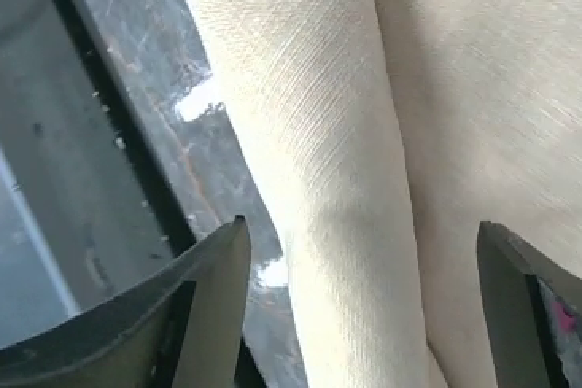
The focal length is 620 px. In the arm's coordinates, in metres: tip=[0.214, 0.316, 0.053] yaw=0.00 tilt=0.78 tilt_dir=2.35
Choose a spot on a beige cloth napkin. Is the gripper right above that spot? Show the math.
Beige cloth napkin: pixel (446, 53)
Where the gripper would land: (451, 178)
Gap right in the picture ≈ -0.002 m
Gap up in the picture ≈ 0.037 m
Picture right, in the arm's axes = (cos(yaw), sin(yaw)) = (cos(0.00), sin(0.00)) = (1.000, 0.000)
Picture up, in the arm's axes = (-sin(yaw), cos(yaw)) = (0.000, 1.000)
Move = gap right * picture right + gap up * picture up = -0.002 * (1.000, 0.000) + 0.037 * (0.000, 1.000) = (-0.002, 0.037) m
New position = tip + move = (0.214, 0.316) + (-0.002, 0.037) = (0.212, 0.353) m
Distance to move = sqrt((-0.002)^2 + 0.037^2) = 0.037 m
Lined up (within 0.02 m)? 0.037 >= 0.02, so no
